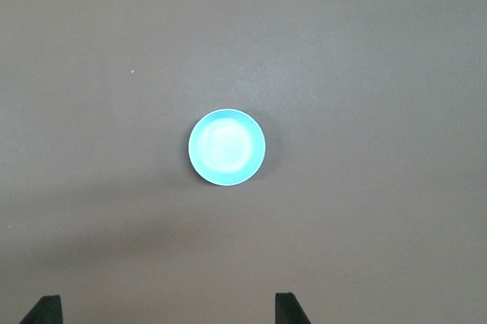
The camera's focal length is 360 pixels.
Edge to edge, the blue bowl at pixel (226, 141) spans 12 cm.
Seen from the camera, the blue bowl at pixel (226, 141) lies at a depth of 59 cm.
